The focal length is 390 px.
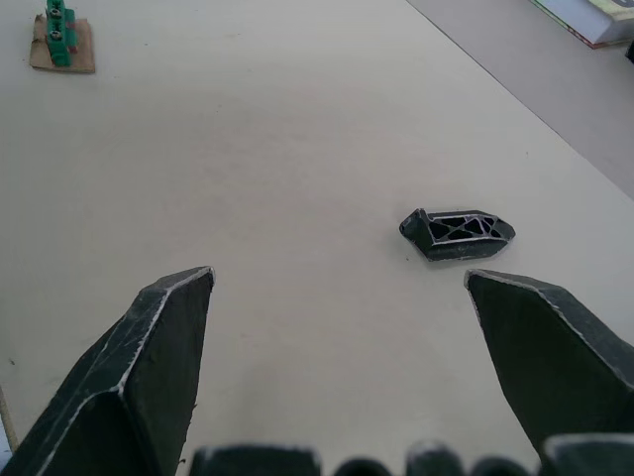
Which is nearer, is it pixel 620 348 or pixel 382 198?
pixel 620 348

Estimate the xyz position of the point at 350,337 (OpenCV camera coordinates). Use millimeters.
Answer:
(12, 43, 163)

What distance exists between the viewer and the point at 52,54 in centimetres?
20.5

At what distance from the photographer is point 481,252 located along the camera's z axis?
0.21 metres

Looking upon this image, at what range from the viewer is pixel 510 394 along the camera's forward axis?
0.282 ft

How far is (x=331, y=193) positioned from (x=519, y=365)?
0.15m

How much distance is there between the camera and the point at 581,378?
0.211 ft

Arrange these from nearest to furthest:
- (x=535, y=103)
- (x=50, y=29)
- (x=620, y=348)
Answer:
(x=620, y=348), (x=50, y=29), (x=535, y=103)

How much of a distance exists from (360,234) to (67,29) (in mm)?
198

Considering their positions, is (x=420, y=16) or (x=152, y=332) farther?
(x=420, y=16)

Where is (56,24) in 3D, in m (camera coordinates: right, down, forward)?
(-0.144, -0.115, 0.210)

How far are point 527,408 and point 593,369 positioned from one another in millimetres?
23

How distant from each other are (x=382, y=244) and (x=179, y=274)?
0.12 metres

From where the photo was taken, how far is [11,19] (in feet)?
0.74

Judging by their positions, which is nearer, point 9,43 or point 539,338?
point 539,338

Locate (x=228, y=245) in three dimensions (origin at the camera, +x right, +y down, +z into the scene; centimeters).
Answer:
(-4.2, 0.5, 17.8)

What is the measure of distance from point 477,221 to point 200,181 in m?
0.14

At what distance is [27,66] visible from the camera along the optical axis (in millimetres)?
208

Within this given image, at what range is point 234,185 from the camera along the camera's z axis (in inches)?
7.89

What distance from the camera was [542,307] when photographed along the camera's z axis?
0.239 ft

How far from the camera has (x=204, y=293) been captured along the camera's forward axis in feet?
0.33

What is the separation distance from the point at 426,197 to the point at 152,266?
154 mm

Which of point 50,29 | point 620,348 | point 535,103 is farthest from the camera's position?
point 535,103
